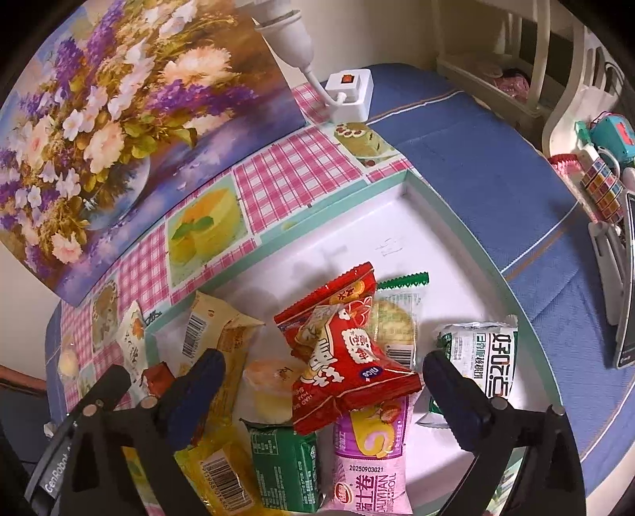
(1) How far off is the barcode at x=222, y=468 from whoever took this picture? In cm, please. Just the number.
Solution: 12.6
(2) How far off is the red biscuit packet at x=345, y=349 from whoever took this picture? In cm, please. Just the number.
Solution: 10.8
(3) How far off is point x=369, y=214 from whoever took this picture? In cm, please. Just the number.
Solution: 20.5
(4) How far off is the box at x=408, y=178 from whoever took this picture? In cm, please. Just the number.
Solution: 18.1
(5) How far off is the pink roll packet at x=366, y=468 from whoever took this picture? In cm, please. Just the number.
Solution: 10.7
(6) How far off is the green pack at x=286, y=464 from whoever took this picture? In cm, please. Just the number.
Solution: 12.9
